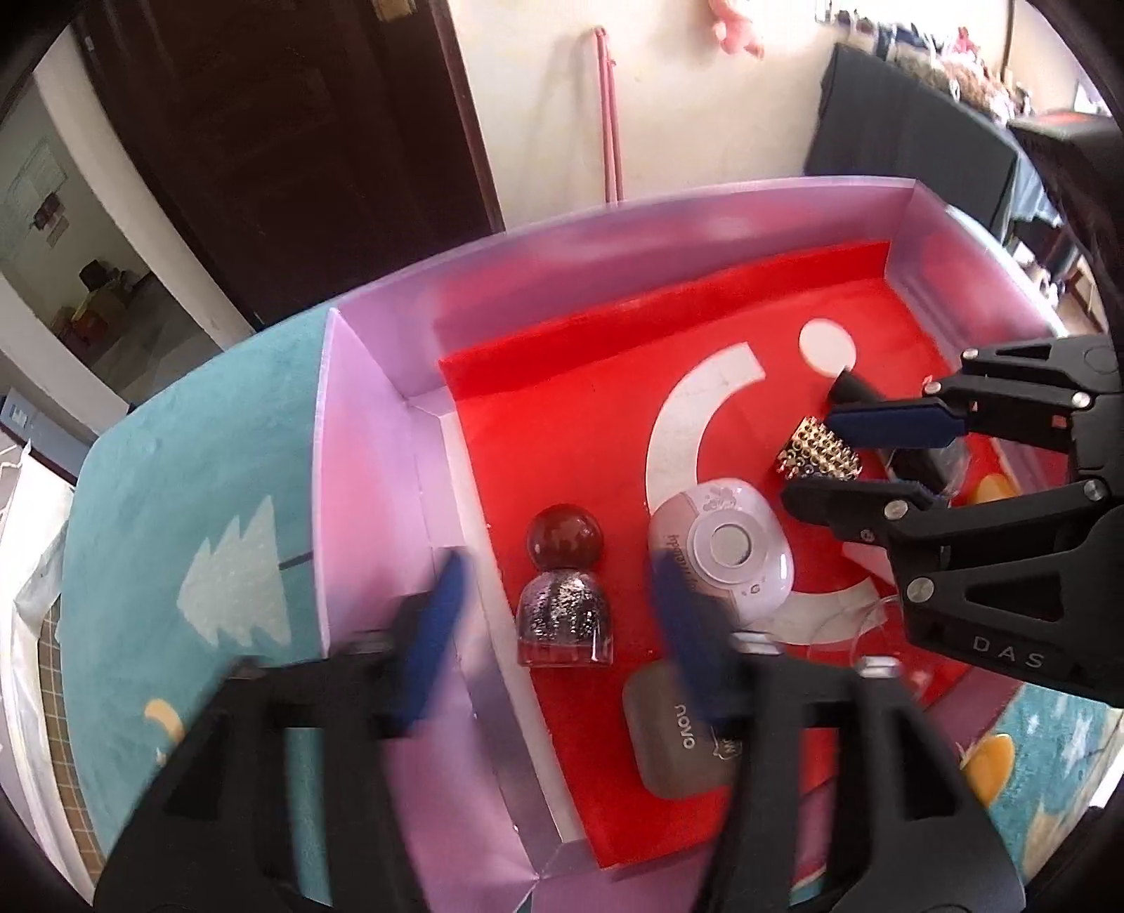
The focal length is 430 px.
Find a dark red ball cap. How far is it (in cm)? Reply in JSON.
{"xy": [565, 536], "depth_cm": 13.3}
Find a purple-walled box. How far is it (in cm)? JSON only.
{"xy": [394, 436], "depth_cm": 16.5}
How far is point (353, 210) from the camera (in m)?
0.72
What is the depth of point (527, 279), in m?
0.15
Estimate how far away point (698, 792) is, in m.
0.09
